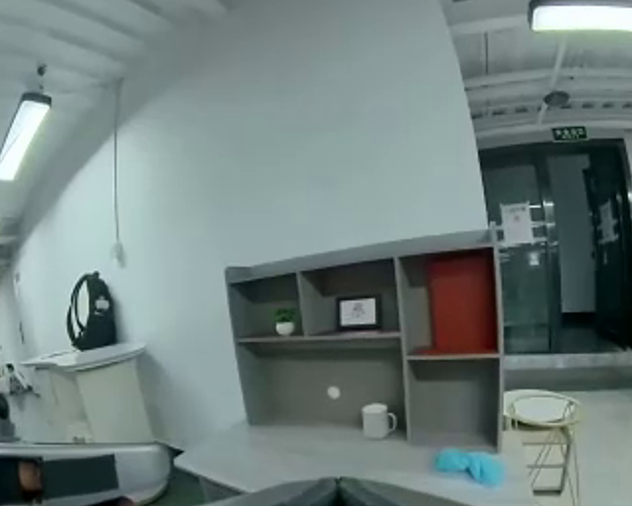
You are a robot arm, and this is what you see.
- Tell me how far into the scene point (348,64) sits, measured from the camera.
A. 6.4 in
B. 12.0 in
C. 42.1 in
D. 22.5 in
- C. 42.1 in
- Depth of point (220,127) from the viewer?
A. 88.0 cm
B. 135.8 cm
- B. 135.8 cm
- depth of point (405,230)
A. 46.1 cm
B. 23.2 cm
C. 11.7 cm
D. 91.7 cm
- D. 91.7 cm
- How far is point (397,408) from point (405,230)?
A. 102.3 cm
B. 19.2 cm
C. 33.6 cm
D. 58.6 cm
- D. 58.6 cm
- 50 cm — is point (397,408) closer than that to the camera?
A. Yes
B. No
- B. No
